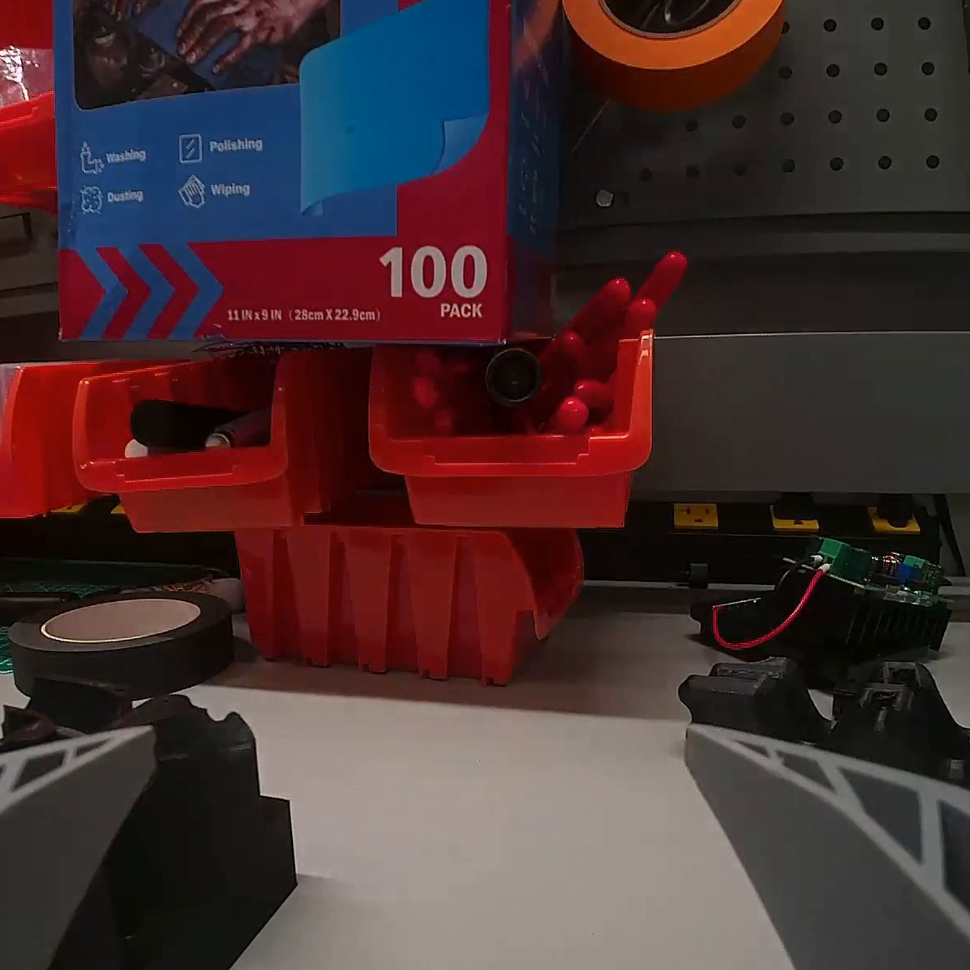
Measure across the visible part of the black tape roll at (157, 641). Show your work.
Physical size ≈ 10.4 cm
Opposite edges: (11, 653), (233, 640)
Size in the image = √((233 - 11)² + (653 - 640)²) = 222 px
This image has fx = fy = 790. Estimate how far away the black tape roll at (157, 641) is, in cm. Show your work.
Distance from the camera = focal length · physical size / size in the image = 790 · 10.4 / 222 = 37.0 cm
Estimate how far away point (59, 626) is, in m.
0.394
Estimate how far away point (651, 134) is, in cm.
41.6
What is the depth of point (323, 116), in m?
0.261
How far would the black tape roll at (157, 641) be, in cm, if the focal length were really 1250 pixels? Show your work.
Distance from the camera = focal length · physical size / size in the image = 1250 · 10.4 / 222 = 58.6 cm
